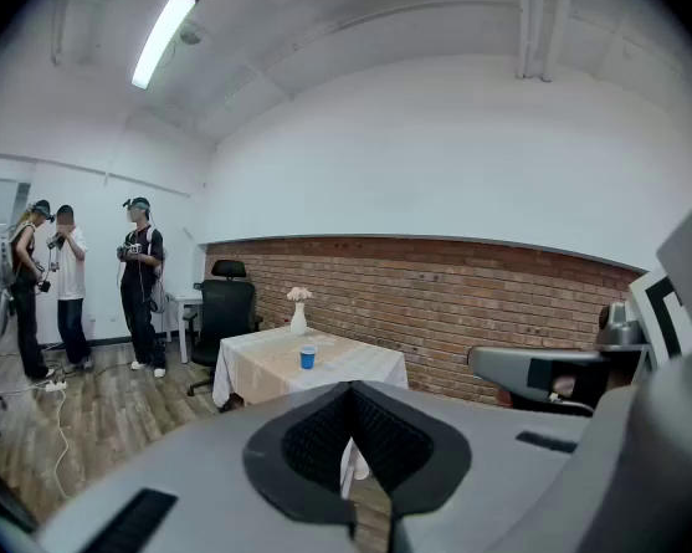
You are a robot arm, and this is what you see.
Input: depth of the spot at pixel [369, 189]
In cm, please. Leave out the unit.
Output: 118.1
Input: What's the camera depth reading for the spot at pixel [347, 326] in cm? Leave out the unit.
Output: 134.2
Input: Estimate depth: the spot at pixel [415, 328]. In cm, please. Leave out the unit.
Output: 112.1
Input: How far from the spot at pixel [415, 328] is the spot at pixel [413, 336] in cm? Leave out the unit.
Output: 5.2
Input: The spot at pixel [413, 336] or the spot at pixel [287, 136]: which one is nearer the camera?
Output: spot at pixel [413, 336]
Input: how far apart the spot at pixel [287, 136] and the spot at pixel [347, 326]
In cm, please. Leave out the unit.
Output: 189.5
